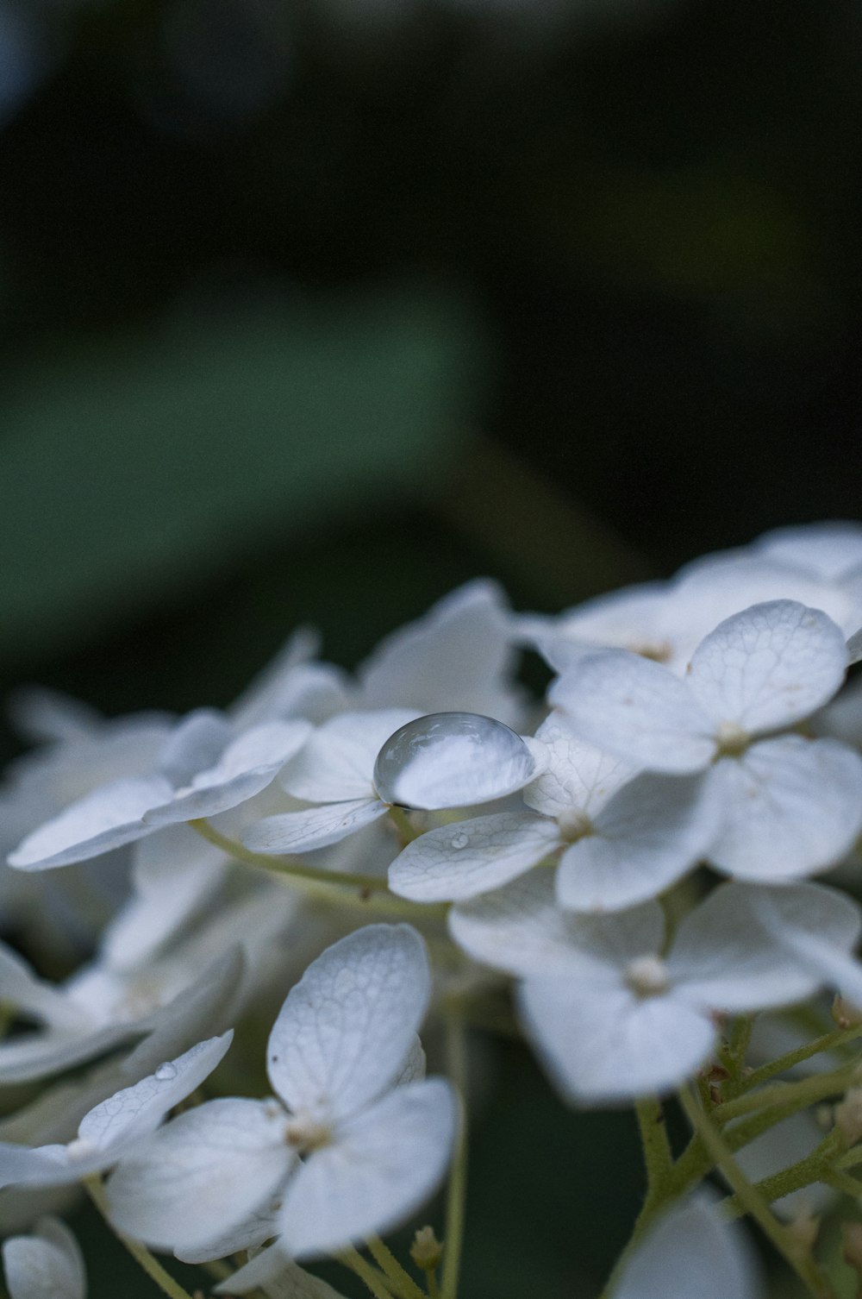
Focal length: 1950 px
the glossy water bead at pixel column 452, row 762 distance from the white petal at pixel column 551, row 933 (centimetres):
1.2
